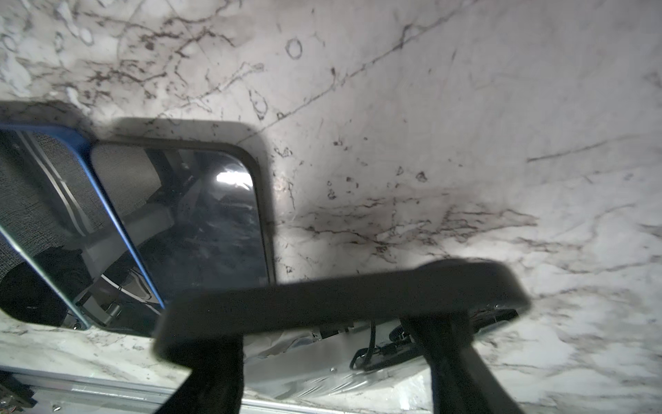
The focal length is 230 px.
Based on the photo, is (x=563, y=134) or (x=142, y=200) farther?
(x=142, y=200)

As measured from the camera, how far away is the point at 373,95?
3.23 inches

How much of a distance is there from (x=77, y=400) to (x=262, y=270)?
0.361 m

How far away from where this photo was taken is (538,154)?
0.086 m

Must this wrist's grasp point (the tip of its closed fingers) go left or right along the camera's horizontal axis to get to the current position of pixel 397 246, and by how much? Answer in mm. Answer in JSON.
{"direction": "right", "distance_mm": 39}

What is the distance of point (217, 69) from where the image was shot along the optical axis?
8.3 centimetres

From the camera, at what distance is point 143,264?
0.128 m

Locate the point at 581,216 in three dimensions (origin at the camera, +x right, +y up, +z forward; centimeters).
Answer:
(10.9, -0.7, 9.7)

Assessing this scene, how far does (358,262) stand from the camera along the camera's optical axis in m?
0.123

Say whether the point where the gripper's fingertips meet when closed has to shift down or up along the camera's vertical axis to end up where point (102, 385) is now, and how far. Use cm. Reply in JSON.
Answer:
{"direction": "down", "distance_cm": 14.0}

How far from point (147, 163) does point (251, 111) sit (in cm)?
4.8

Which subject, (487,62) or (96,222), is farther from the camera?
(96,222)

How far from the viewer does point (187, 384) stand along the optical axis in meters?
0.061

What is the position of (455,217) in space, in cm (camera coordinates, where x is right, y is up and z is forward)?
(6.0, -0.8, 10.3)

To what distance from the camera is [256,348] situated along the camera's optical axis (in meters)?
0.102

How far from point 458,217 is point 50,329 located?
0.322m

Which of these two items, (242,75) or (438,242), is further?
(438,242)

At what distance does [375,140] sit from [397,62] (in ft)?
0.082

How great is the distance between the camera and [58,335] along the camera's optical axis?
202 millimetres

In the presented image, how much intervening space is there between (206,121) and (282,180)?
37 mm

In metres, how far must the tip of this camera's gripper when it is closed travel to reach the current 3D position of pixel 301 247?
0.039

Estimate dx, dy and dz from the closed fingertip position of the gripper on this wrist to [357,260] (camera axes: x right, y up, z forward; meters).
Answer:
(0.020, 0.020, 0.028)

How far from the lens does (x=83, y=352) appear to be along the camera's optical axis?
0.214 m

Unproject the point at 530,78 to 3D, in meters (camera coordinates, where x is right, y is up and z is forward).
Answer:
(0.068, 0.036, 0.075)
